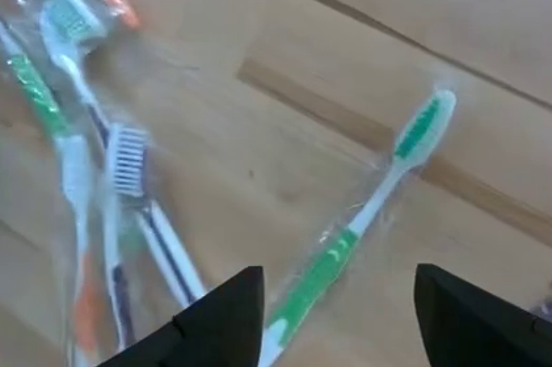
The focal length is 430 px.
In which direction and by how much should the end effector translate sideways to align with the green toothbrush near x=357, y=237 (centimetres)? Right 1.0 cm
